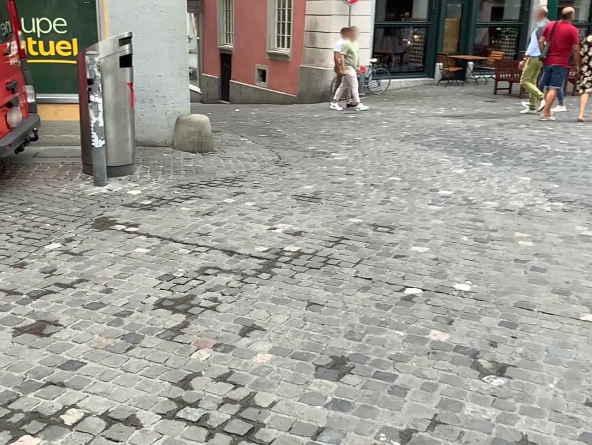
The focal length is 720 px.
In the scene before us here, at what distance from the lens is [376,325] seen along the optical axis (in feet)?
11.4

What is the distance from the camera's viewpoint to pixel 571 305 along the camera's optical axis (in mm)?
3759

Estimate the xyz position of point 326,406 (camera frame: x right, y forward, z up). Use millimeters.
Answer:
(115, 2736, -706)

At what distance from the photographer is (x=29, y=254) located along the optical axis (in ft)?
14.7

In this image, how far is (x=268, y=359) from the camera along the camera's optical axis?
3.12 meters

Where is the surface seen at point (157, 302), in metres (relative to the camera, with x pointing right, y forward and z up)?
(-0.73, 3.74, -0.42)

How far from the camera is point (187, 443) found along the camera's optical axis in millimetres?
2471

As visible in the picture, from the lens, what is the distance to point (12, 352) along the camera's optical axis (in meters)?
3.13

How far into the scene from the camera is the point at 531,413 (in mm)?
2707

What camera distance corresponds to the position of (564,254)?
4563mm

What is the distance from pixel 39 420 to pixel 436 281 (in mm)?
2325

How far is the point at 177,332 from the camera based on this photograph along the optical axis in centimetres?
338

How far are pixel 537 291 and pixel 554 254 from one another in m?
0.71

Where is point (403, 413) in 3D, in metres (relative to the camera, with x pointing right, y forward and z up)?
(0.40, 2.69, -0.72)
